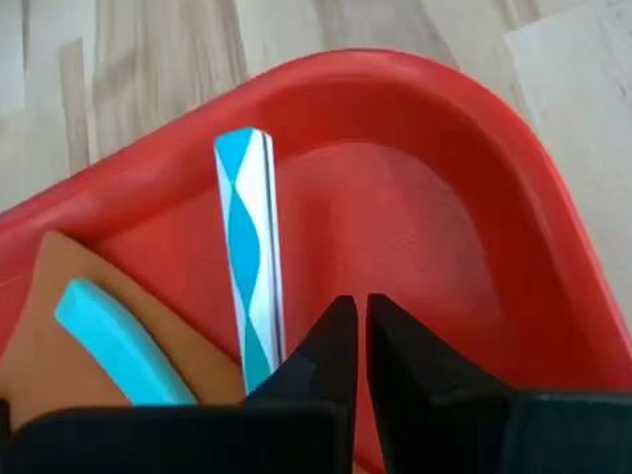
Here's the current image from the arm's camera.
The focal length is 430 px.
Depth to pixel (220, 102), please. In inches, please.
5.3 inches.
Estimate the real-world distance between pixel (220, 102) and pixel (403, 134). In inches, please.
2.3 inches.
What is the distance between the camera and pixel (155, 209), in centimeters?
15.9 centimeters.
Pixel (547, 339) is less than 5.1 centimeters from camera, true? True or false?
False.
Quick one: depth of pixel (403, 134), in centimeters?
12.9 centimeters.
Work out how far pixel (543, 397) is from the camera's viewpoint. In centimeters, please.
3.5 centimeters.
